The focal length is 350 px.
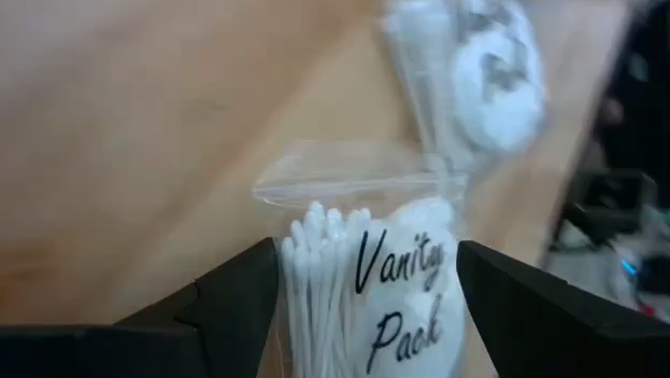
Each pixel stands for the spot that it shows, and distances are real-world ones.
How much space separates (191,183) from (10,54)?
5.1 centimetres

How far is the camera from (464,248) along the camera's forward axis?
102 mm

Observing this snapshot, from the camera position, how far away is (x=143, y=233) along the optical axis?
10.2 cm

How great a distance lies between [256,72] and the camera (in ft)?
0.40

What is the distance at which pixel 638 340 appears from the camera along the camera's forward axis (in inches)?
1.95

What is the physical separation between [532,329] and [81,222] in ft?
0.37

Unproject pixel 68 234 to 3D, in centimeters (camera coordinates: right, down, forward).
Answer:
(-6.9, 1.2, 9.0)

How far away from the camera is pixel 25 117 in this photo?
0.273ft

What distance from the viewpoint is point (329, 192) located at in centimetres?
12.7

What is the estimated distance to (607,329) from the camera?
5.6 centimetres

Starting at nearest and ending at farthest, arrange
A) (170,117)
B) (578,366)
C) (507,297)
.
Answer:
(578,366) → (507,297) → (170,117)

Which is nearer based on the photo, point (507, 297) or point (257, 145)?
point (507, 297)

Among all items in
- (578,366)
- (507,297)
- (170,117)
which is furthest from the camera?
(170,117)

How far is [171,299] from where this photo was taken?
2.63 inches

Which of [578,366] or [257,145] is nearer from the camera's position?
[578,366]

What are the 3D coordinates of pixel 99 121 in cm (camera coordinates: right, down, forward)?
(-6.3, -1.8, 9.3)

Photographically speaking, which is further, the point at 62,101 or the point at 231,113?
the point at 231,113

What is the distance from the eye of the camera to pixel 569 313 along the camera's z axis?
0.202 feet

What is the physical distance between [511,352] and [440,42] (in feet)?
0.42

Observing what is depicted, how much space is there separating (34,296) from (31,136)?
0.130 ft

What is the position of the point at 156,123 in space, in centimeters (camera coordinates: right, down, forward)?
(-5.3, -1.9, 10.3)

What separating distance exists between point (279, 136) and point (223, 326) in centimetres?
7.5
